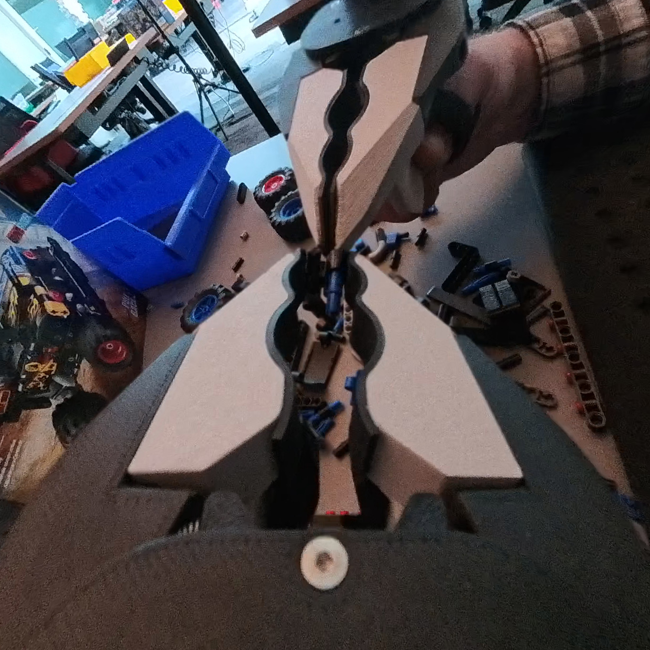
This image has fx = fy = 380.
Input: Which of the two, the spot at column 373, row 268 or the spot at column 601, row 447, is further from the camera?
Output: The spot at column 601, row 447
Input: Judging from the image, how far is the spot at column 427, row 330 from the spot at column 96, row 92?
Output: About 250.6 cm
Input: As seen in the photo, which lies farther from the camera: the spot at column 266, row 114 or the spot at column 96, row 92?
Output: The spot at column 96, row 92
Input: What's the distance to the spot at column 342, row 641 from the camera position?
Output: About 4.6 cm
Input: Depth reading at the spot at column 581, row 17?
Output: About 20.7 cm
